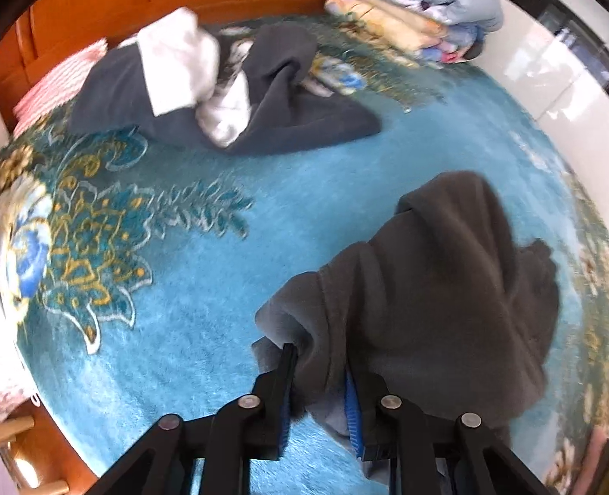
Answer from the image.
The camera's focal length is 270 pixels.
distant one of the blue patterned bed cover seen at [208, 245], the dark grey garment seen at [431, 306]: blue patterned bed cover
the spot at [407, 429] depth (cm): 6
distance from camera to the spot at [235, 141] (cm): 27
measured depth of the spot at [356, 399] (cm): 7
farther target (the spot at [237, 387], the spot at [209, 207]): spot at [209, 207]
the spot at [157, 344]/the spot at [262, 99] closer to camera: spot at [157, 344]
